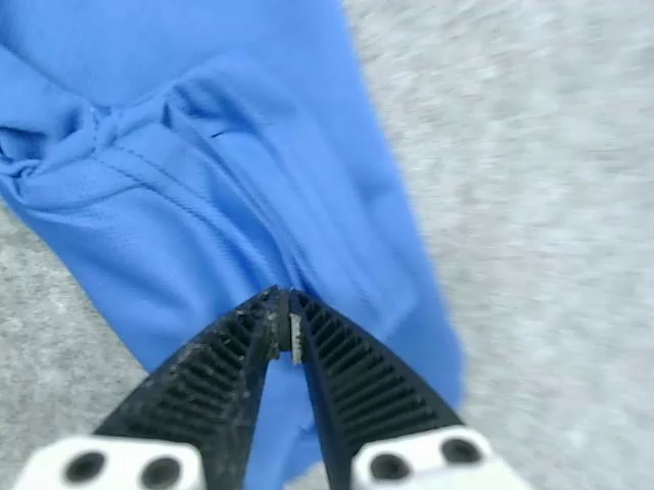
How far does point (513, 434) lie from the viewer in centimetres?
24.4

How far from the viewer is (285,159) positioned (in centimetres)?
15.6

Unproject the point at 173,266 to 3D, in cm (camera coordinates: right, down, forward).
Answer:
(-4.7, 0.9, 14.8)

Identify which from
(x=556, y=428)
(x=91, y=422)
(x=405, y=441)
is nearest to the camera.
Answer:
(x=405, y=441)

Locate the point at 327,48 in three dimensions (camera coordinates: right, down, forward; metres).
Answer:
(0.002, -0.064, 0.156)

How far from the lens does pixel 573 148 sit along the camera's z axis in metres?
0.206

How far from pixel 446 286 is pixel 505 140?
67 millimetres

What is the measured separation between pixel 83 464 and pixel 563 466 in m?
0.274

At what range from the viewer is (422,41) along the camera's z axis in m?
0.174

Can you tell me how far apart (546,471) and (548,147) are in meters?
0.181

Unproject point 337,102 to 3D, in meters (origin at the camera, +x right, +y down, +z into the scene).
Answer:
(0.006, -0.047, 0.160)

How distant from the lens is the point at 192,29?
0.145m

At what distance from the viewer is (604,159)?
21.2 centimetres

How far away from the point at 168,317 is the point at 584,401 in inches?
8.90

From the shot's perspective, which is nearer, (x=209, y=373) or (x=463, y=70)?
(x=209, y=373)

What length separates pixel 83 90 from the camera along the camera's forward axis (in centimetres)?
14.1

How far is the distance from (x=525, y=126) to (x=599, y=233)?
0.070 metres

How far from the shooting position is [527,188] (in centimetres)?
20.4

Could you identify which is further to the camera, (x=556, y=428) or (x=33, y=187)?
(x=556, y=428)

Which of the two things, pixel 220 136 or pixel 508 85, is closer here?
pixel 220 136

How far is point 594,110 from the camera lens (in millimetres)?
204

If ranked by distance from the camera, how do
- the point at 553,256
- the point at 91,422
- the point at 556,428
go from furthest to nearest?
the point at 556,428, the point at 553,256, the point at 91,422

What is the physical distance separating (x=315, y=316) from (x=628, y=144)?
0.600 ft
